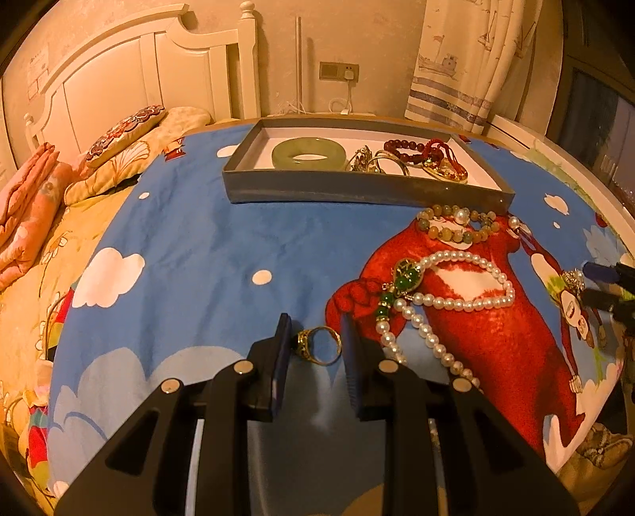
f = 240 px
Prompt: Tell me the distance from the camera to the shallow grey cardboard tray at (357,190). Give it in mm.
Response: Roughly 194 mm from the viewpoint.

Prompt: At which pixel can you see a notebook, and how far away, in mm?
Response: I can't spot any notebook.

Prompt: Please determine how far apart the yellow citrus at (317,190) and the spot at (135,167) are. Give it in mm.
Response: I can't spot any yellow citrus.

